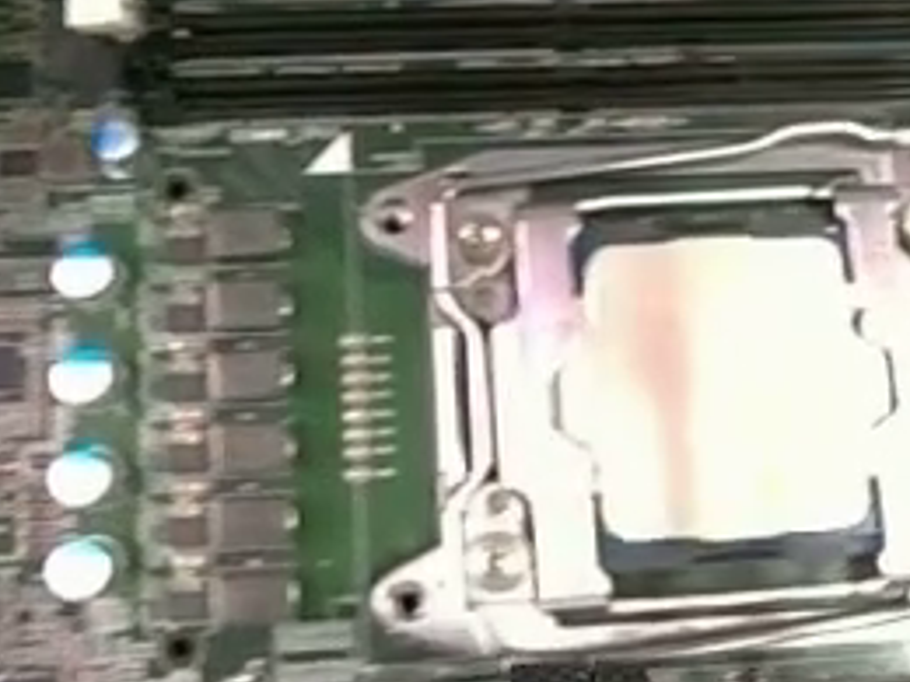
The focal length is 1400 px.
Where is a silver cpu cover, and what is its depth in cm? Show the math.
Location: (715, 365)
Edges: (686, 148), (728, 647)
Size in pixels = √((728 − 686)² + (647 − 148)²) = 501 px
Real size ≈ 7.3 cm
Depth = focal length × real size ÷ size in pixels = 1400 × 7.3 ÷ 501 = 20.4 cm
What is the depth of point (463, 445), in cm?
20.0
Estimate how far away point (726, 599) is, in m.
0.198
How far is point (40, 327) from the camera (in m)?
0.202
